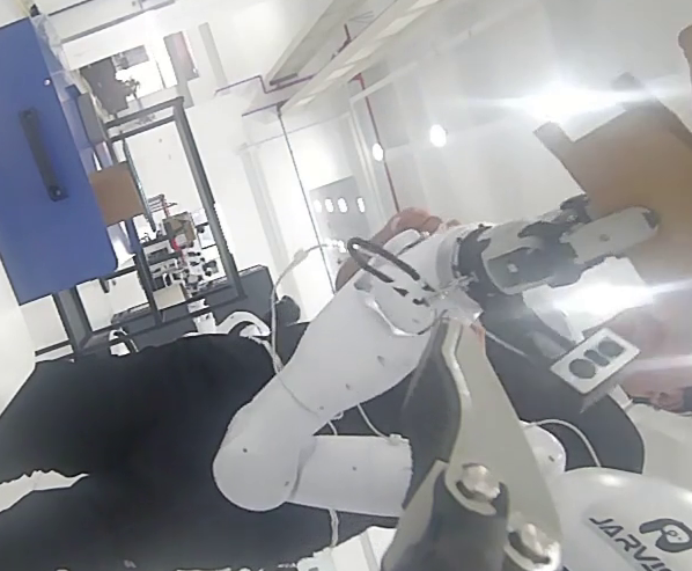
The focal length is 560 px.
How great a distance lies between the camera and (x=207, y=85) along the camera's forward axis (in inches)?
286.37

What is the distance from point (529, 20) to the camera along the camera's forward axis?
19.303 ft

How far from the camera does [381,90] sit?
25.520 feet

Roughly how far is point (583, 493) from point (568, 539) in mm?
54

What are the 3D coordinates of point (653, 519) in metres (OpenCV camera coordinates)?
(0.213, 0.166, 0.456)

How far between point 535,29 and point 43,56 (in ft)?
19.486

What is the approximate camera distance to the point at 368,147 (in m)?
7.875

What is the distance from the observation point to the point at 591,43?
544.7 centimetres

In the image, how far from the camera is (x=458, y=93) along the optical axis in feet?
22.386

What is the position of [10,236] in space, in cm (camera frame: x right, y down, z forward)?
(-47.8, -7.4, 71.7)

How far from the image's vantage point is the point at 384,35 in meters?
7.100

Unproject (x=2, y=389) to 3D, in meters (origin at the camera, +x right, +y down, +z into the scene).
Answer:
(-0.381, 0.120, 0.551)

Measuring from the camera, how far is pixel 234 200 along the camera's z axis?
732.5cm

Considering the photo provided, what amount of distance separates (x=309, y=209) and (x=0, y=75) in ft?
22.546

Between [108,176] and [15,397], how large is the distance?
43.7 cm

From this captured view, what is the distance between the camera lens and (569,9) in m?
5.512
